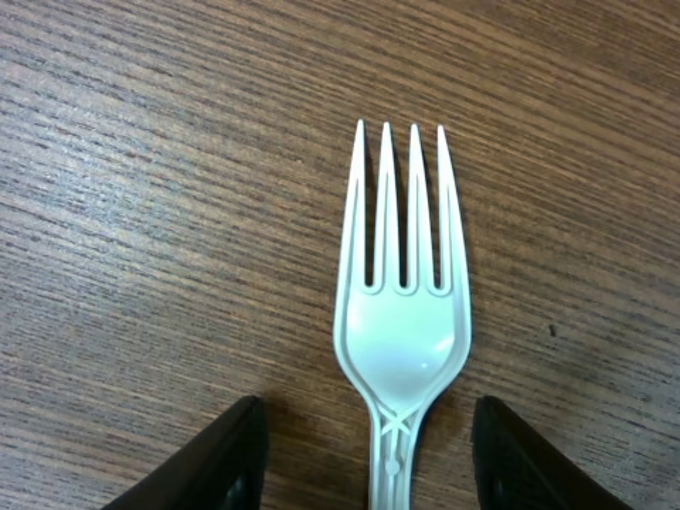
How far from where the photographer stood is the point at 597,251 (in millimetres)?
104

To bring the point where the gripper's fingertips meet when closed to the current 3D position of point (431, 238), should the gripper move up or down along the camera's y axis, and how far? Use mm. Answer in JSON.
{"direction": "up", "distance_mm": 38}

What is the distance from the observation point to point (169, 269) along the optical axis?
10.3 centimetres

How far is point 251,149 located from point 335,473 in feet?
0.24

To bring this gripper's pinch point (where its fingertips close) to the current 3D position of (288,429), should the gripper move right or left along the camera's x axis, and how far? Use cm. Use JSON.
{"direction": "left", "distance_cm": 1.8}

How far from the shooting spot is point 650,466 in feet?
0.34

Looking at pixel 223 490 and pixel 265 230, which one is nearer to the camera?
pixel 223 490

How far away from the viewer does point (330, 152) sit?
0.10 metres

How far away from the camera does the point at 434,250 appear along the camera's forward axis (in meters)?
0.10

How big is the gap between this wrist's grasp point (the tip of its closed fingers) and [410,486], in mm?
21

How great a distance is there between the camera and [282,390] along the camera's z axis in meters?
0.10

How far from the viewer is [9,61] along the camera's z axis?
0.10m

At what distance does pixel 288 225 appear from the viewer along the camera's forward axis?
103mm

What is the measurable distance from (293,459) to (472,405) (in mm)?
42

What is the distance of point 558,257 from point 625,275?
0.056 ft

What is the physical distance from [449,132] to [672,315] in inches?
2.72

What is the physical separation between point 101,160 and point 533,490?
0.10 metres

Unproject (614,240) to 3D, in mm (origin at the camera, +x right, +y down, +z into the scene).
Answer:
(65, -4, 104)

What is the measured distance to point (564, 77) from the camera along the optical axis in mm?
105

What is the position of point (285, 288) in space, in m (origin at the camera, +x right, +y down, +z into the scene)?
(-0.012, 0.007, 0.103)

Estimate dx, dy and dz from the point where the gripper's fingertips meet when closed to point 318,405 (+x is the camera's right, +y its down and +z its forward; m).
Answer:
(-0.011, -0.001, 0.007)

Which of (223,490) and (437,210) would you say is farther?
(437,210)

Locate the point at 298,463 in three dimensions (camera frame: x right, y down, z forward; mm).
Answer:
(-9, 46, 101)
